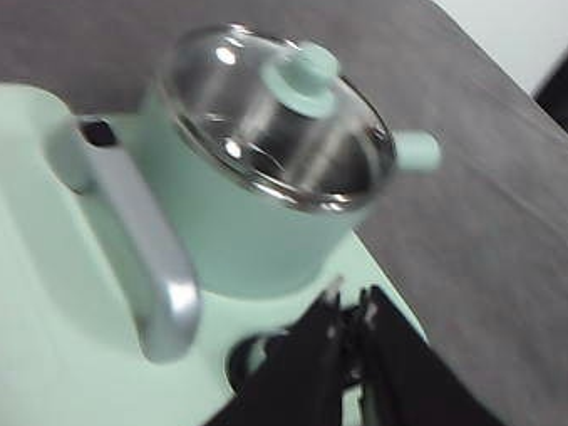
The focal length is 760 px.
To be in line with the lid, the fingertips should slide 5.6 cm left.
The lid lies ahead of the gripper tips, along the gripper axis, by 33.9 cm.
